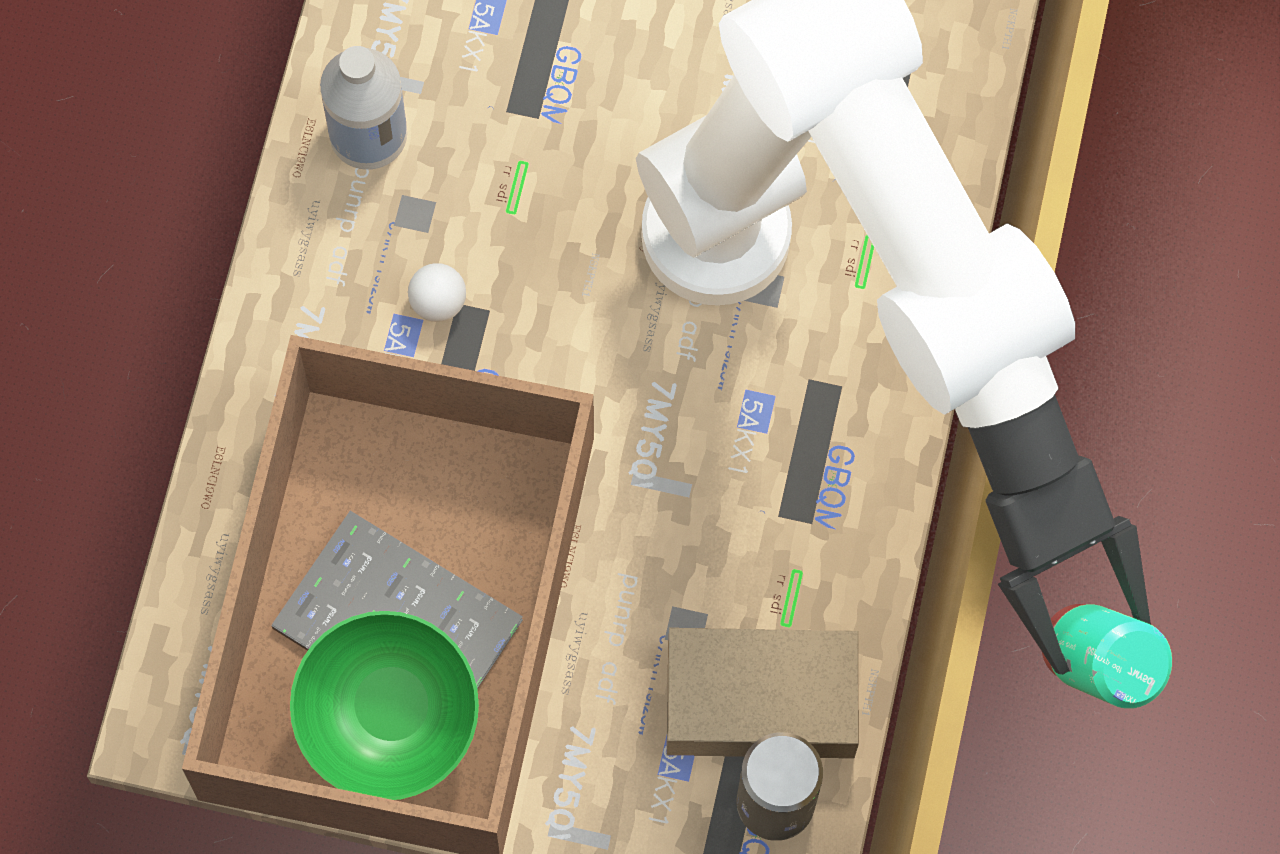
Depth reading at the can seen at 779,786? [m] Tell me briefly. Answer: I'd say 2.84 m.
Depth to the jar seen at 1111,655, please. [m] Tell me briefly. Answer: The jar seen at 1111,655 sits about 2.60 m away.
Compared with pixel 1070,276, is the bottle seen at 364,108 closer to the camera? Answer: Yes
Does the gap between the lens and the box seen at 761,689 exceed 6 m? Answer: No
What distance separates pixel 745,114 from the camera? [m] Tell me briefly. Answer: Looks like 2.65 m.
What's the depth of pixel 776,265 in this frame? [m] Tell me briefly. Answer: Maybe 3.08 m.
Estimate the distance from the camera to pixel 786,257. [m] Tell me briefly. Answer: It's 3.10 m away.
